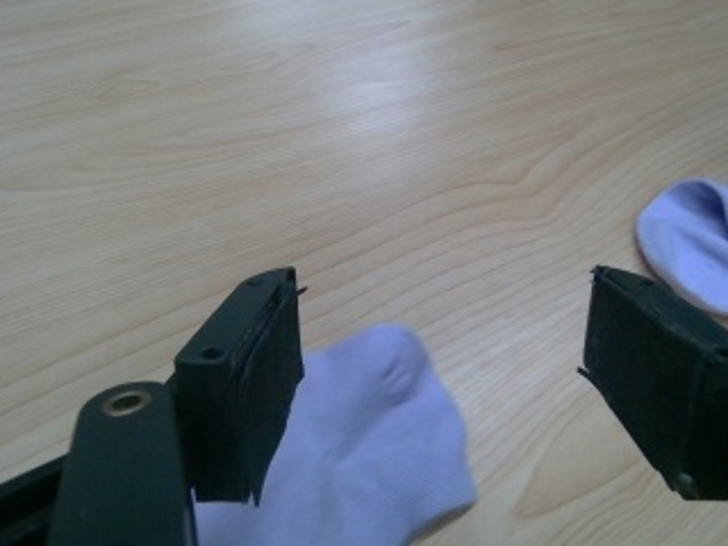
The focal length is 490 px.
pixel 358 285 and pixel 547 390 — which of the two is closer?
pixel 547 390

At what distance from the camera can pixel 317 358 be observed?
0.581 ft

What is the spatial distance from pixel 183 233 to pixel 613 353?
0.604ft

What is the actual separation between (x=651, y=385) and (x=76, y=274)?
0.21 meters

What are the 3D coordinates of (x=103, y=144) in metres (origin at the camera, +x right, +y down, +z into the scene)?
(-0.129, -0.064, 0.250)

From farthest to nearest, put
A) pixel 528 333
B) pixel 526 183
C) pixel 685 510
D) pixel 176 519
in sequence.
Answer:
pixel 526 183 > pixel 528 333 > pixel 685 510 > pixel 176 519

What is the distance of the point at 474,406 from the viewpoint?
17.9cm

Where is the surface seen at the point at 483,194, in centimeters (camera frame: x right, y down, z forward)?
(6.0, -3.9, 24.2)

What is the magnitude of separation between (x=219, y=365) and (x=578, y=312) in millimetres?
176

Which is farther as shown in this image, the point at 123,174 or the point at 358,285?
the point at 123,174

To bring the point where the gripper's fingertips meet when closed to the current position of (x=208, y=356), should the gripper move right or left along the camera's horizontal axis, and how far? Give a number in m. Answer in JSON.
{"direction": "left", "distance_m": 0.039}

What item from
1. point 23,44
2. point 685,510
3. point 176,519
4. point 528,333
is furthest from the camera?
point 23,44

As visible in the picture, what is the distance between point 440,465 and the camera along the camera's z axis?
0.16 meters

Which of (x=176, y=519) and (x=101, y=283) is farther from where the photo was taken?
(x=101, y=283)

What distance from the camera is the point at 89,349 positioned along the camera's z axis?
18.7 cm

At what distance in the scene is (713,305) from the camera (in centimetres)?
20.3

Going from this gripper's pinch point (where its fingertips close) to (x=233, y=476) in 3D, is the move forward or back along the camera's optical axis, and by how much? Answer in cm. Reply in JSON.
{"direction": "back", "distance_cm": 3.9}

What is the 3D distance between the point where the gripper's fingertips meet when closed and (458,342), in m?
0.09

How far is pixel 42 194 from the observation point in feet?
0.76

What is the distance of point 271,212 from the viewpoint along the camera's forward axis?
230mm

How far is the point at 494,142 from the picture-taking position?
26.6 centimetres

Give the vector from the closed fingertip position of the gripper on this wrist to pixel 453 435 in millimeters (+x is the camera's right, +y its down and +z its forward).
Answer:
(13, 48, 52)

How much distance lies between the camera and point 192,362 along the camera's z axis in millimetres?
70

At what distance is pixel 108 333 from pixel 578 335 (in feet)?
0.61

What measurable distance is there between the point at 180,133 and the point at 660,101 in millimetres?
286

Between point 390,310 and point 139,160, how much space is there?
146 millimetres

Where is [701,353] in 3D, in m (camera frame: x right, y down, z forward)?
(0.048, 0.012, 0.067)
